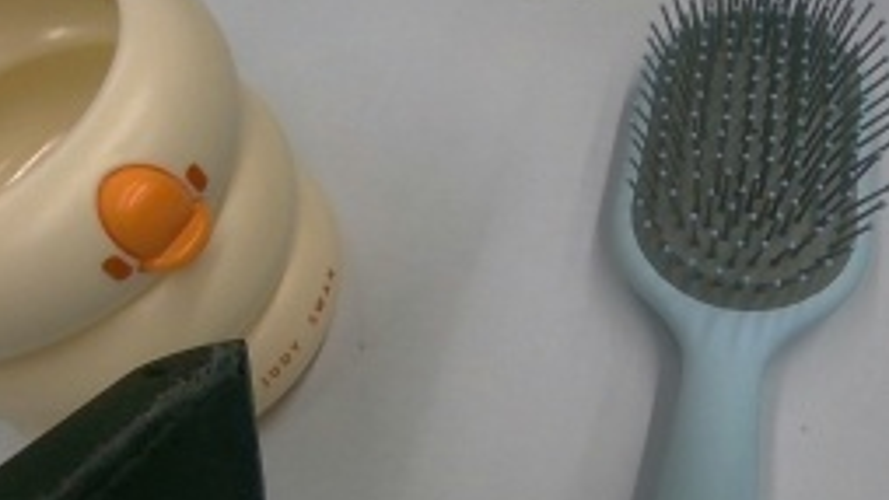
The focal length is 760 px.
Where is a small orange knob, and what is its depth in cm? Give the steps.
Location: (148, 204)
Opposite edges: (112, 171), (193, 252)
Size in the image = √((193 - 112)² + (252 - 171)²) = 115 px
Real size ≈ 2.0 cm
Depth = focal length · real size / size in the image = 760 · 2.0 / 115 = 13.2 cm
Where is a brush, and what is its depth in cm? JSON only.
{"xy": [747, 201], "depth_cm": 19.8}
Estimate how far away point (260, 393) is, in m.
0.196
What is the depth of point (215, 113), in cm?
15.3
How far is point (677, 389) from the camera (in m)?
0.208
